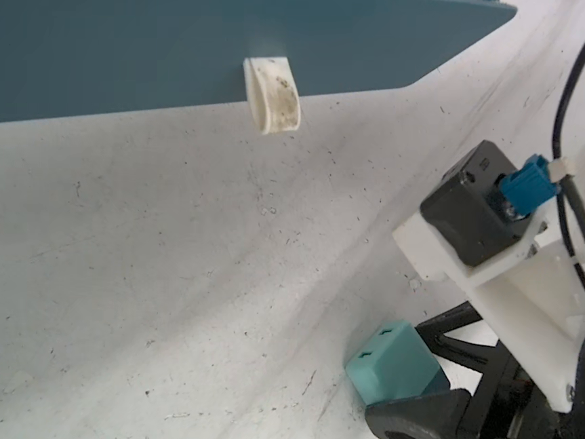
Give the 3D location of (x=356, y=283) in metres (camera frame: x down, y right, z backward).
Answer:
(0.035, 0.040, -0.268)

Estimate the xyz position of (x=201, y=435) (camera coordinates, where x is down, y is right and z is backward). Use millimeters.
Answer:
(92, -39, -217)

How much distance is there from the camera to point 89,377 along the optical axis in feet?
0.666

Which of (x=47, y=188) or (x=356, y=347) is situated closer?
(x=47, y=188)

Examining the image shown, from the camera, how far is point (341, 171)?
0.279 m

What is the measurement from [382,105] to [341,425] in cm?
18.8

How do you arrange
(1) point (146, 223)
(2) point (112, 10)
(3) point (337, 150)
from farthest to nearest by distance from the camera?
1. (3) point (337, 150)
2. (1) point (146, 223)
3. (2) point (112, 10)

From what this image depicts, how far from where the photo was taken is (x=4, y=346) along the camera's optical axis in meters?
0.193

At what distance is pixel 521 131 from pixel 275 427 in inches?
11.75

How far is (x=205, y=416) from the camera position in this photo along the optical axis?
0.219 meters

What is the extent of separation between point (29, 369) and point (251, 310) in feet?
0.306

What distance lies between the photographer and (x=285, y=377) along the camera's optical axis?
239 millimetres

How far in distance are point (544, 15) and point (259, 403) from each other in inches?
17.03

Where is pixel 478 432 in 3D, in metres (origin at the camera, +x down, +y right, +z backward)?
(0.082, 0.078, -0.182)

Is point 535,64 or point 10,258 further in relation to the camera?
point 535,64

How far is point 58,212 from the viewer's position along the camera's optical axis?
0.210m

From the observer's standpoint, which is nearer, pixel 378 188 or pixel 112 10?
pixel 112 10

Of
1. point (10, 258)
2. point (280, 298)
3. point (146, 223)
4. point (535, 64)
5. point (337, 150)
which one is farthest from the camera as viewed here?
point (535, 64)

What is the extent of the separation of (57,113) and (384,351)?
0.617 feet

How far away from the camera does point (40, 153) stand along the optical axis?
0.692 feet

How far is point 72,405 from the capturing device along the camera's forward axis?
19.9 cm

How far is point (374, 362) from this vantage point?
9.49 inches

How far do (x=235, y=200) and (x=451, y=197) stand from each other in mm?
121
